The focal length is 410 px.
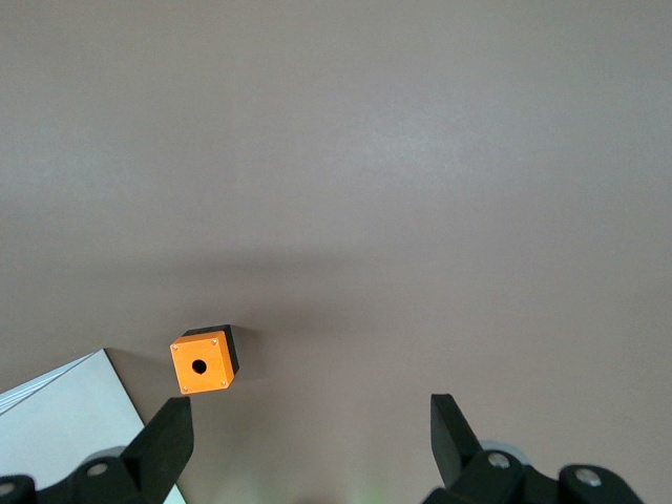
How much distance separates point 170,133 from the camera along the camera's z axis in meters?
0.595

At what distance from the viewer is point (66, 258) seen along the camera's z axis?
62.7 cm

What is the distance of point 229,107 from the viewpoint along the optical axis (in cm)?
58.6

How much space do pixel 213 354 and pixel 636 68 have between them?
2.356ft

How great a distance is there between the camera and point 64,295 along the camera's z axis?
636 mm

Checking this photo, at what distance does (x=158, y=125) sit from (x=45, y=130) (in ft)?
0.558

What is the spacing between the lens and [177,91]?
0.585 m

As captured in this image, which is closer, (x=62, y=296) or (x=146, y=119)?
(x=146, y=119)

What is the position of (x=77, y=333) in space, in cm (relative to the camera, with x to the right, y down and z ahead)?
(-41.9, 12.8, 64.5)

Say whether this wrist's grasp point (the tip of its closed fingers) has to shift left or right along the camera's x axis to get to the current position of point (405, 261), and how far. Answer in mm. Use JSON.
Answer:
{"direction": "right", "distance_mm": 112}

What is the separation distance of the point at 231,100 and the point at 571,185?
1.675ft

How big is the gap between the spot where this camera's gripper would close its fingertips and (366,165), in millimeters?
472

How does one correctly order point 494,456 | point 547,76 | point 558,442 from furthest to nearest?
point 558,442
point 547,76
point 494,456

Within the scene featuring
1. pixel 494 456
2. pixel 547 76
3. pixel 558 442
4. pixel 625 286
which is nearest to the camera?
pixel 494 456

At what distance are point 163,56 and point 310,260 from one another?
363mm

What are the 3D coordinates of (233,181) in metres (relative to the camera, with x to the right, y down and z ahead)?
(-0.156, -0.108, 0.603)

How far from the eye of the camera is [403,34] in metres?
0.564

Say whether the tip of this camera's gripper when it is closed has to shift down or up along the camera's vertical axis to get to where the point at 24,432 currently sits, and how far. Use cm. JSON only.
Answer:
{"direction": "down", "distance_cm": 14.4}

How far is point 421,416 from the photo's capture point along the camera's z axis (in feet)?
2.142

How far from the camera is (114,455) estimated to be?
0.380 ft

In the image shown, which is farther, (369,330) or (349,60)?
(369,330)

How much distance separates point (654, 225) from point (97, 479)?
0.731 metres

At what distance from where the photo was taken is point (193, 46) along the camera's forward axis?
1.885ft

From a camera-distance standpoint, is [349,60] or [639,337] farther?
[639,337]

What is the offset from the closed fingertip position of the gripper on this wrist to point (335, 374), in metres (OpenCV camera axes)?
(0.006, 0.132, 0.482)

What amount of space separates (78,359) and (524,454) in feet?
2.413

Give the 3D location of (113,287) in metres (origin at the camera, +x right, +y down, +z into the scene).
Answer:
(-0.352, 0.052, 0.632)
